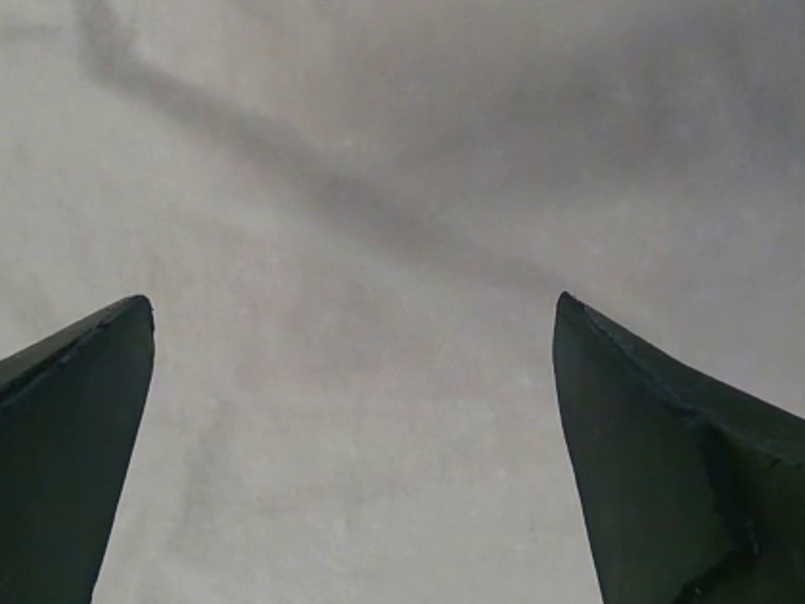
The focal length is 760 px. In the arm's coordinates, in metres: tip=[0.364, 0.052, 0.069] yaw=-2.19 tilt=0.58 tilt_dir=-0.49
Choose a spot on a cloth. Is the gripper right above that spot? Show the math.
Cloth: pixel (345, 64)
Going straight down, the gripper lands at: (376, 228)
Gap right in the image ~ -0.007 m
Gap up in the image ~ 0.044 m
Image right, in the arm's axes = (cos(yaw), sin(yaw)) = (cos(-2.19), sin(-2.19)) = (-0.580, -0.814)
Image up, in the arm's axes = (-sin(yaw), cos(yaw)) = (0.814, -0.580)
Move = gap right * image right + gap up * image up = -0.007 * (-0.580, -0.814) + 0.044 * (0.814, -0.580) = (0.040, -0.020) m
New position = tip + move = (0.364, 0.052) + (0.040, -0.020) = (0.404, 0.032) m
Length of the move = sqrt(0.040**2 + (-0.020)**2) = 0.045 m
Lined up (within 0.02 m)? 0.045 >= 0.02, so no
